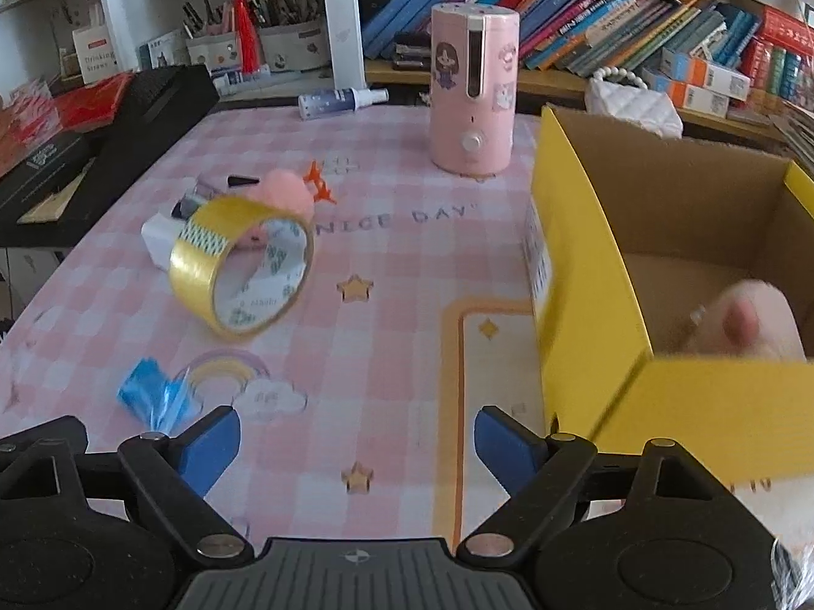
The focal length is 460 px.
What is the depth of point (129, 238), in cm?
40.8
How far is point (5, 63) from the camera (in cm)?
71.5
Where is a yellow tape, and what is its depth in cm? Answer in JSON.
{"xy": [198, 258], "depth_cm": 25.6}
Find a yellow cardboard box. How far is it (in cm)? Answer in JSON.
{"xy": [645, 224], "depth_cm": 31.2}
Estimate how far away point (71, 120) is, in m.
0.549
